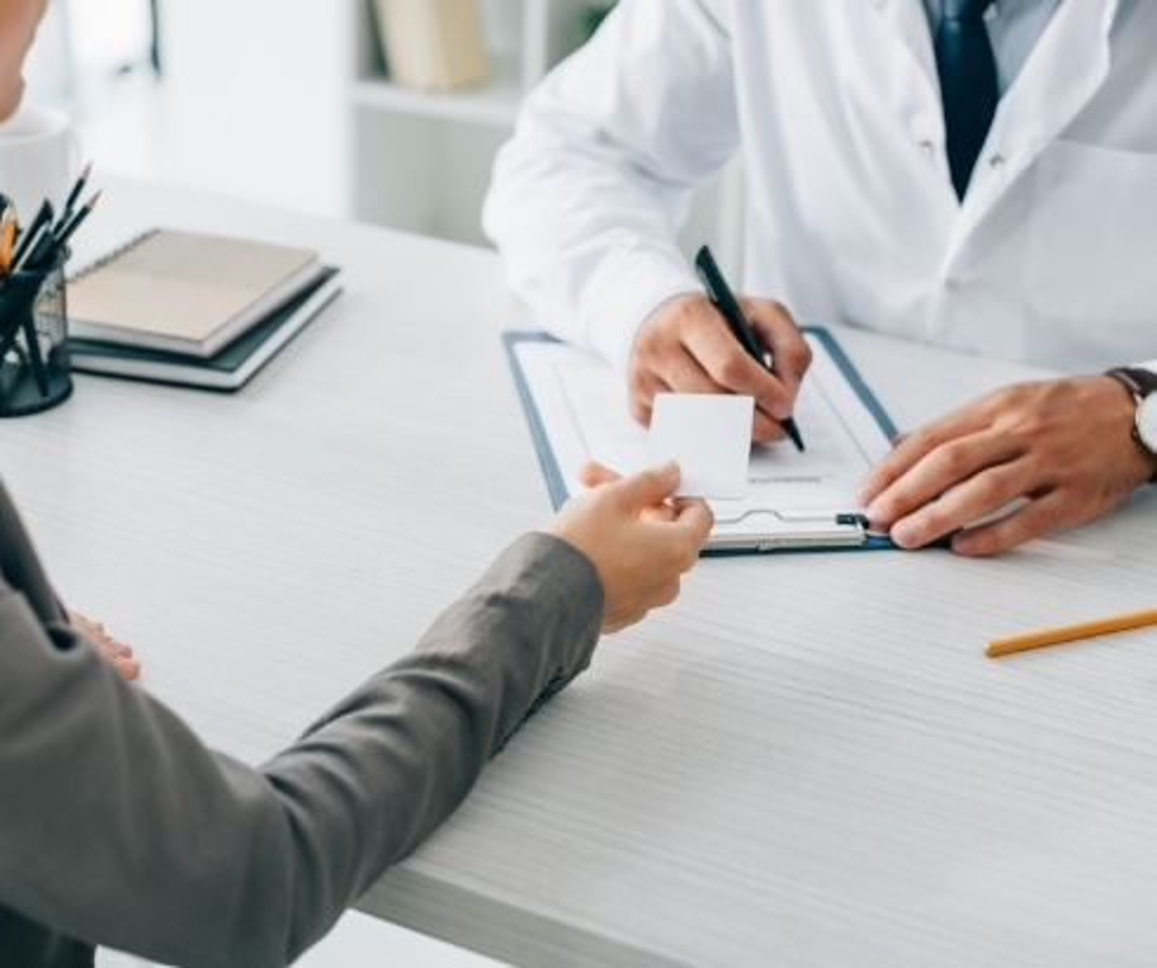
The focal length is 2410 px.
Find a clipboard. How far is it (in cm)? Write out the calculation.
Position in the image: (778, 468)
Edges: (523, 397), (858, 478)
Apparent size = √((858 - 523)² + (478 - 397)²) = 345 px
Physical size ≈ 22.4 cm
Depth = focal length · physical size / apparent size = 2410 · 22.4 / 345 = 156.5 cm
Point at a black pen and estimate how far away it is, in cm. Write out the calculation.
Position in the image: (737, 324)
Edges: (700, 251), (801, 452)
Apparent size = √((801 - 700)² + (452 - 251)²) = 225 px
Physical size ≈ 15.0 cm
Depth = focal length · physical size / apparent size = 2410 · 15.0 / 225 = 160.7 cm
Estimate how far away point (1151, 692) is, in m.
1.35
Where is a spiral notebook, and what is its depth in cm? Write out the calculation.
Position in the image: (185, 291)
Edges: (69, 308), (322, 270)
Apparent size = √((322 - 69)² + (308 - 270)²) = 256 px
Physical size ≈ 17.7 cm
Depth = focal length · physical size / apparent size = 2410 · 17.7 / 256 = 166.6 cm
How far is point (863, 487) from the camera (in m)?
1.50
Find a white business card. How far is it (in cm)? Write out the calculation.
Position in the image: (704, 442)
Edges: (669, 395), (742, 496)
Apparent size = √((742 - 669)² + (496 - 395)²) = 125 px
Physical size ≈ 7.7 cm
Depth = focal length · physical size / apparent size = 2410 · 7.7 / 125 = 148.5 cm
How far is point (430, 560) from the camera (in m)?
1.43
